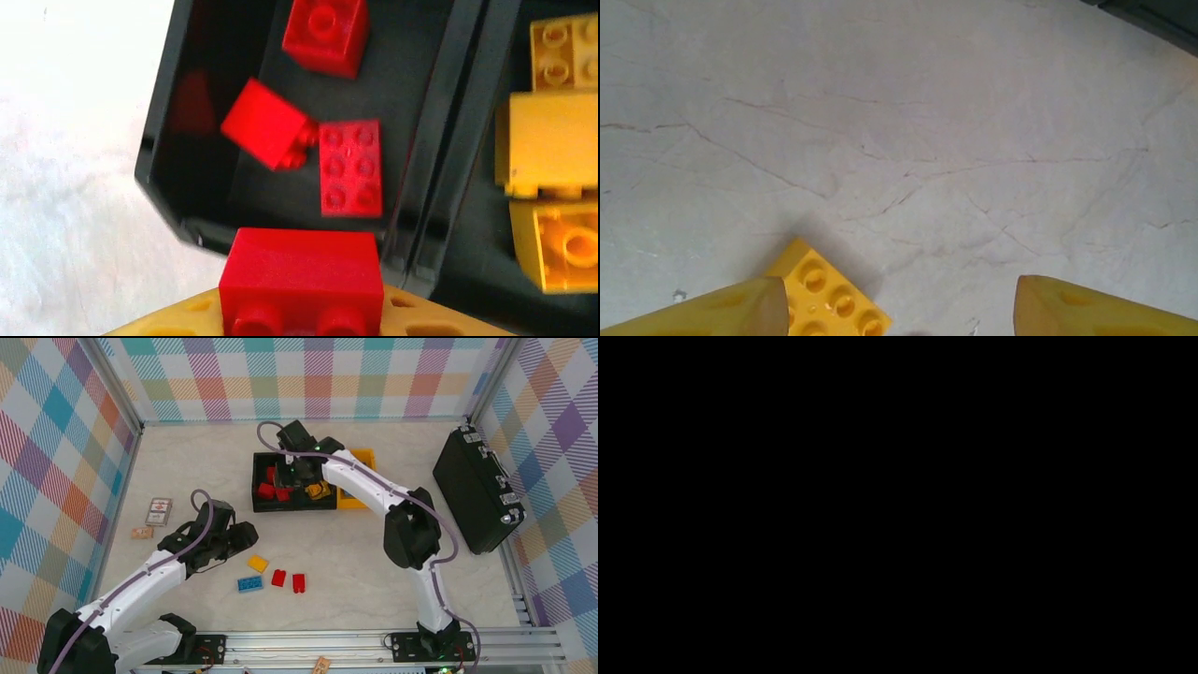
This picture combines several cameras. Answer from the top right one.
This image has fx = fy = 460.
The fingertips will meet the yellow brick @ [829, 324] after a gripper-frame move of 25 mm to the left, 67 mm down and 52 mm forward.
